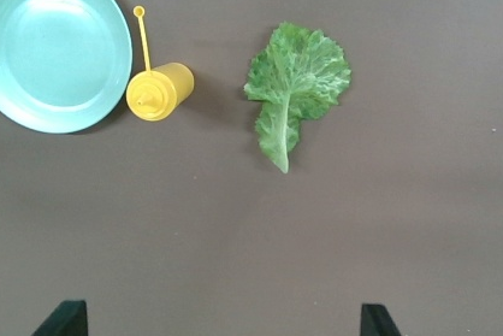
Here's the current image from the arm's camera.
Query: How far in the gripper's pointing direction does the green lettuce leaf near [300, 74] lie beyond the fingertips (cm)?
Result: 40.2 centimetres
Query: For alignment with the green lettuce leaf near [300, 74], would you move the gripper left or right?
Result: Right
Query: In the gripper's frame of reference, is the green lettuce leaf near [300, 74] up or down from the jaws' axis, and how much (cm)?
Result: Up: 9.8 centimetres
